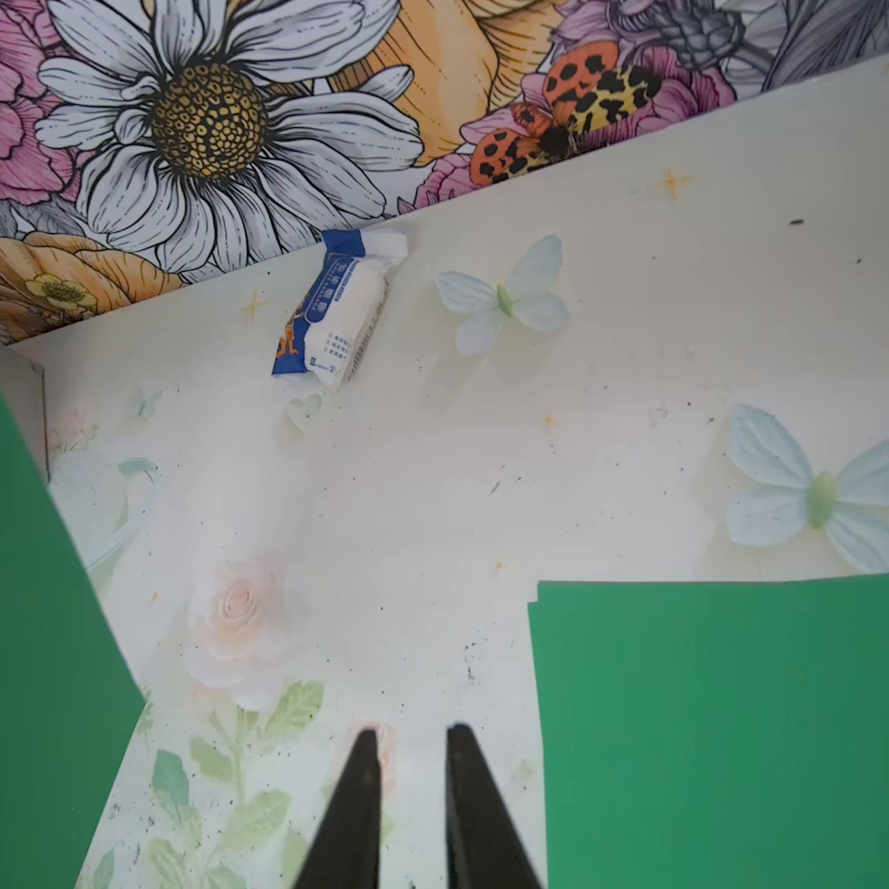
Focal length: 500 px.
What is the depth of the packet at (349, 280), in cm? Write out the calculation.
Physical size ≈ 13.1 cm
Edges: (312, 372), (370, 230)
Apparent size = √((370 − 312)² + (372 − 230)²) = 153 px
Depth = focal length × physical size / apparent size = 500 × 13.1 / 153 = 42.8 cm
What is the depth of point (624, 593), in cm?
31.1
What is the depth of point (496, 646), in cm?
32.7
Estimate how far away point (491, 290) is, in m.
0.410
